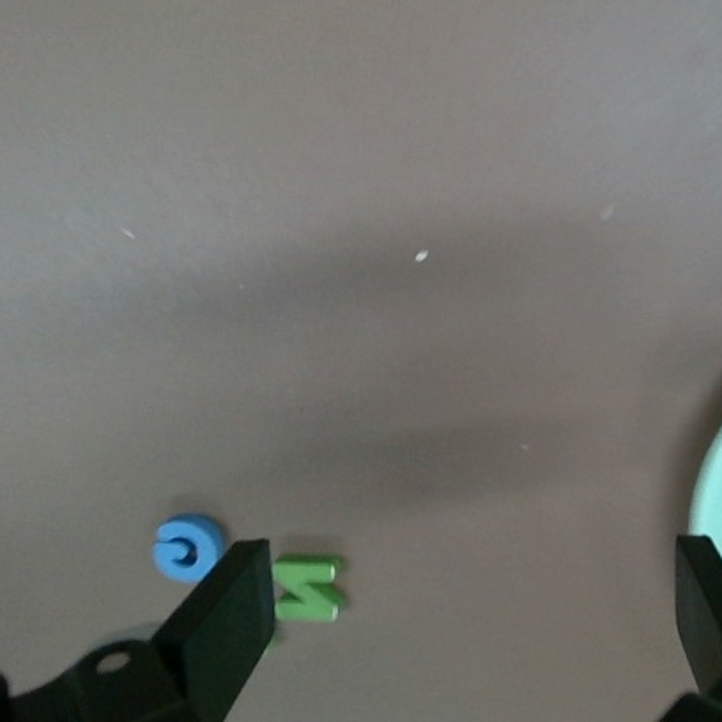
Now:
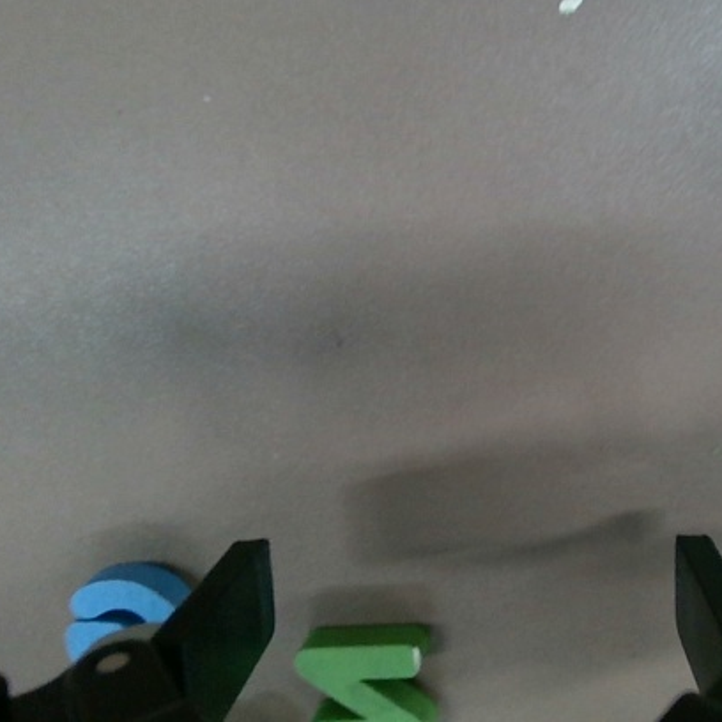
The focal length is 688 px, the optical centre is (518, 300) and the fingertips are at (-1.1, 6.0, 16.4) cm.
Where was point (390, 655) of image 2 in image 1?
[319, 570]
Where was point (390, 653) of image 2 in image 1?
[319, 569]
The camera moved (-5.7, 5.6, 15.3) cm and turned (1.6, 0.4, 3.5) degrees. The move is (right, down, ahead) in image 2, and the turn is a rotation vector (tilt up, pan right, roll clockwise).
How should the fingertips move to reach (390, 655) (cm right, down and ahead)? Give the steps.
Match in image 1: (319, 570)
Lens distortion: small
Corrected for the turn = (319, 570) rotated by (-1.6, -0.4, -3.5) degrees = (329, 605)
Disparity in x = 329 - 390 = -61 px
Pixels from centre = 329 - 518 = -189 px
Depth = (focal length * move right - pixels from centre * move ahead) / disparity = (688 * (-5.7) - (-189) * 15.3) / (-61) = (-3921.6 - (-2891.7)) / (-61) = -1029.9 / (-61) = 16.9 cm
Right of the camera = (x - centre x) * depth / focal length = (390 - 518) * 16.9 / 688 = -3.1 cm
Down from the camera = (y - centre y) * depth / focal length = (655 - 300) * 16.9 / 688 = 8.7 cm
From the fingertips = (right, down, depth) - fingertips = (-3.1, 8.7, 16.9) - (-1.1, 6.0, 16.4) = (-2.0, 2.7, 0.5) cm
Would the fingertips close on that exact spot? no
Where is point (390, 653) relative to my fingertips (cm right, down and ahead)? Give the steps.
Match in image 1: (319, 569)
Lens distortion: small
Corrected for the turn = (319, 569) rotated by (-1.6, -0.4, -3.5) degrees = (329, 604)
Disparity in x = 329 - 390 = -61 px
Pixels from centre = 329 - 518 = -189 px
Depth = (focal length * move right - pixels from centre * move ahead) / disparity = (688 * (-5.7) - (-189) * 15.3) / (-61) = (-3921.6 - (-2891.7)) / (-61) = -1029.9 / (-61) = 16.9 cm
Right of the camera = (x - centre x) * depth / focal length = (390 - 518) * 16.9 / 688 = -3.1 cm
Down from the camera = (y - centre y) * depth / focal length = (653 - 300) * 16.9 / 688 = 8.7 cm
From the fingertips = (right, down, depth) - fingertips = (-3.1, 8.7, 16.9) - (-1.1, 6.0, 16.4) = (-2.0, 2.7, 0.5) cm
Would the fingertips close on that exact spot? no
